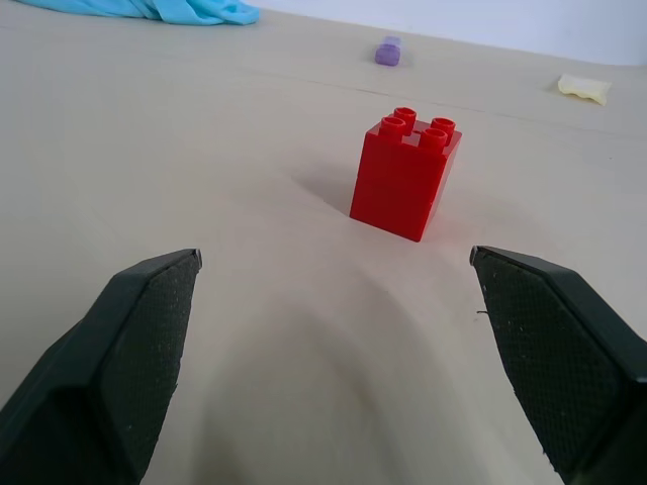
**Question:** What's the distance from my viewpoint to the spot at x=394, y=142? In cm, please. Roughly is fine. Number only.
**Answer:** 16

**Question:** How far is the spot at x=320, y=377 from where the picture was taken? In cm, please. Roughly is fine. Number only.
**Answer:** 11

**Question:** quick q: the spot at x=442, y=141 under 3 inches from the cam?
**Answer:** no

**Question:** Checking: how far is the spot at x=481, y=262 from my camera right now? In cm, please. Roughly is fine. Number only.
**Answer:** 10

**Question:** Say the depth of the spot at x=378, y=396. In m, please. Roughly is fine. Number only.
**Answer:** 0.11

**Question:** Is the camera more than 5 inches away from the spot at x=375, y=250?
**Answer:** yes

